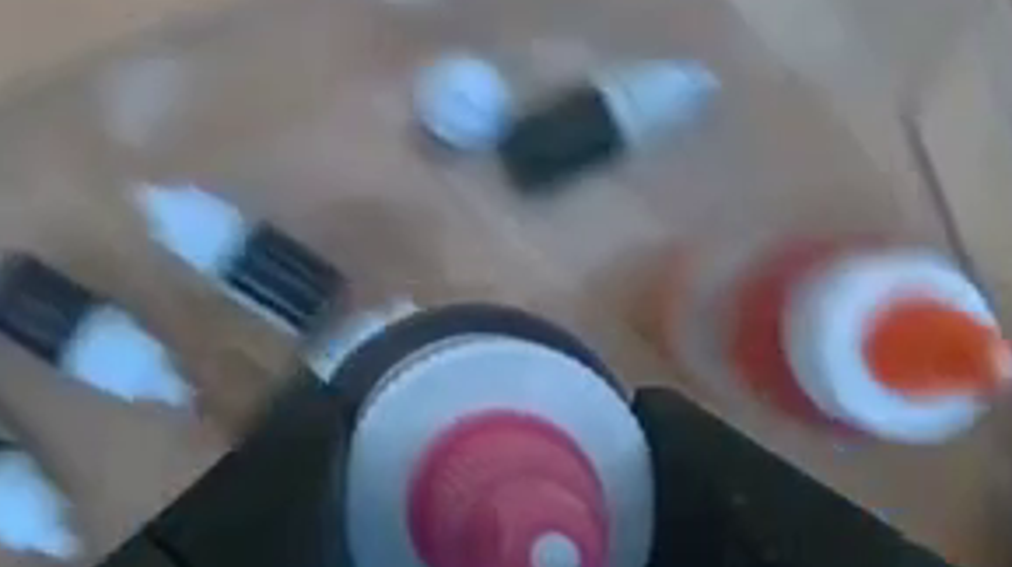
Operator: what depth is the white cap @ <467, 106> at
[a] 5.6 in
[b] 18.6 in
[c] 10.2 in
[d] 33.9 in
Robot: c
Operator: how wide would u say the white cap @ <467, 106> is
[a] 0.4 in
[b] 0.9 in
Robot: b
